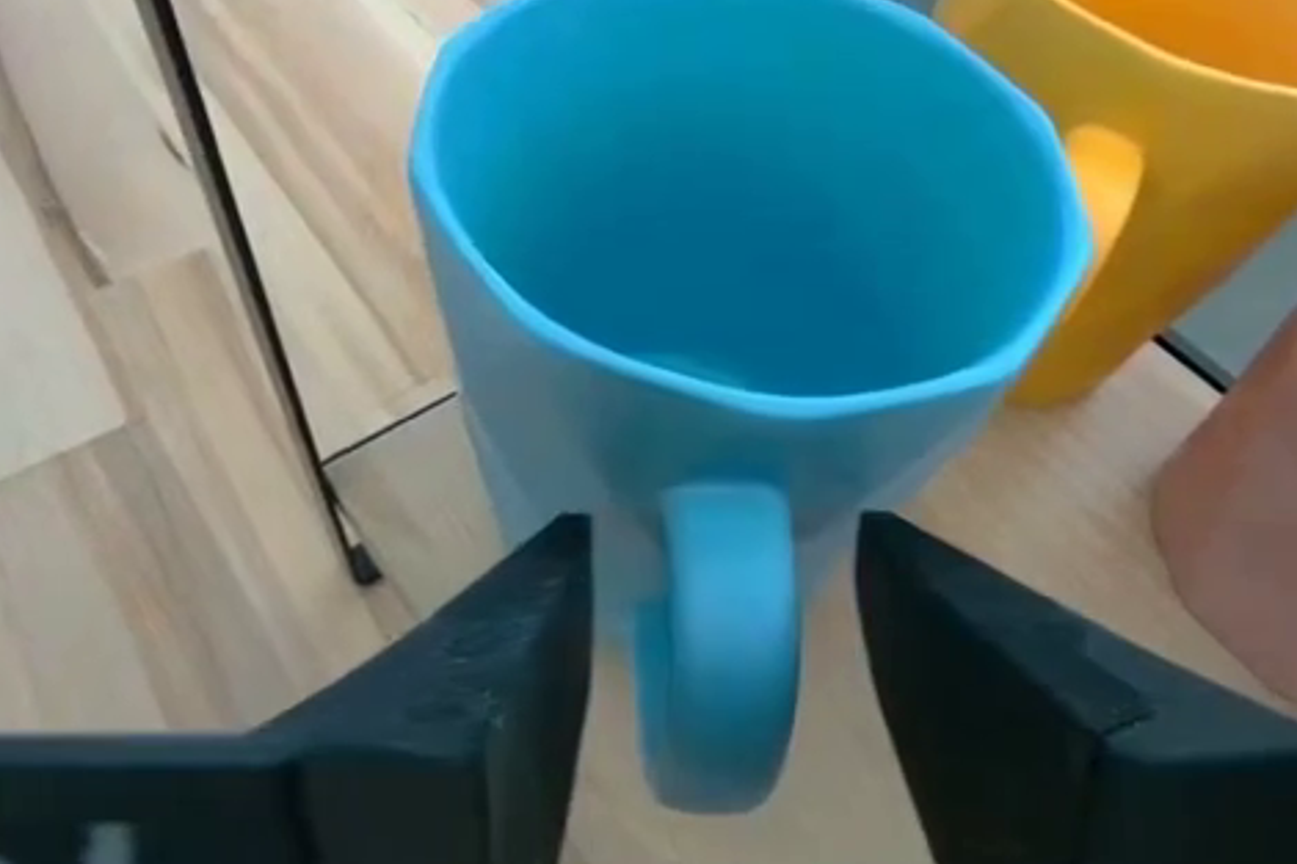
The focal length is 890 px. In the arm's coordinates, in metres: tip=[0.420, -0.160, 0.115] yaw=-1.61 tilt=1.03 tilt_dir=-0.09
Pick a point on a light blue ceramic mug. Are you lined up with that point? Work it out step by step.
Light blue ceramic mug: at (738, 415)
Going straight down, the gripper lands at: (739, 543)
Error right in the image ≈ -0.004 m
Error up in the image ≈ 0.003 m
Image right, in the arm's axes = (cos(yaw), sin(yaw)) = (cos(-1.61), sin(-1.61)) = (-0.039, -0.999)
Image up, in the arm's axes = (-sin(yaw), cos(yaw)) = (0.999, -0.039)
Move = error right * image right + error up * image up = -0.004 * (-0.039, -0.999) + 0.003 * (0.999, -0.039) = (0.003, 0.004) m
Goal = tip + move = (0.420, -0.160) + (0.003, 0.004) = (0.423, -0.156) m
Length of the move = sqrt(0.003^2 + 0.004^2) = 0.005 m
Lined up (within 0.02 m)? 0.005 < 0.02, so yes
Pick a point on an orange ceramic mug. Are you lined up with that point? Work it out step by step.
Orange ceramic mug: at (1210, 81)
Going straight down, the gripper lands at: (739, 543)
Error right in the image ≈ 0.075 m
Error up in the image ≈ 0.073 m
Image right, in the arm's axes = (cos(yaw), sin(yaw)) = (cos(-1.61), sin(-1.61)) = (-0.039, -0.999)
Image up, in the arm's axes = (-sin(yaw), cos(yaw)) = (0.999, -0.039)
Move = error right * image right + error up * image up = 0.075 * (-0.039, -0.999) + 0.073 * (0.999, -0.039) = (0.070, -0.078) m
Goal = tip + move = (0.420, -0.160) + (0.070, -0.078) = (0.490, -0.238) m
Length of the move = sqrt(0.070^2 + (-0.078)^2) = 0.105 m
Lined up (within 0.02 m)? 0.105 >= 0.02, so no
